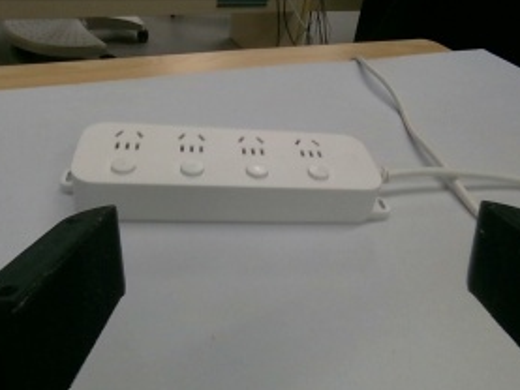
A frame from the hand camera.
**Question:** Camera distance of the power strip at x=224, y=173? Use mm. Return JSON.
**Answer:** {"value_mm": 259}

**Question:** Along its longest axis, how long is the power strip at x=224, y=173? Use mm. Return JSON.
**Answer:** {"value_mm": 199}

